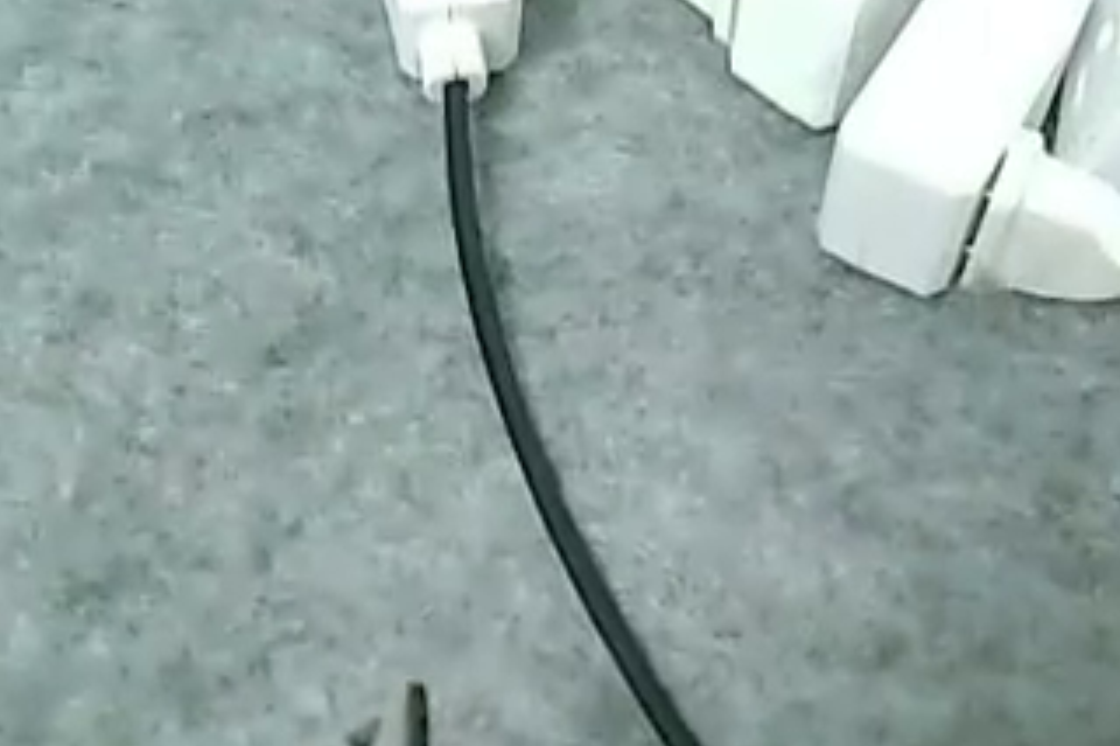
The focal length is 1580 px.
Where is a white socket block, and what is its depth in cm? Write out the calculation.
Pixel: (964, 82)
Opposite edges: (880, 65), (1016, 136)
Span in pixels = sqrt((1016 - 880)**2 + (136 - 65)**2) = 153 px
Actual span ~ 1.8 cm
Distance = focal length * actual span / span in pixels = 1580 * 1.8 / 153 = 18.6 cm
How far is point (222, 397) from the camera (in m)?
0.187
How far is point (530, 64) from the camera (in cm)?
20.6
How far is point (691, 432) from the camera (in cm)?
18.9
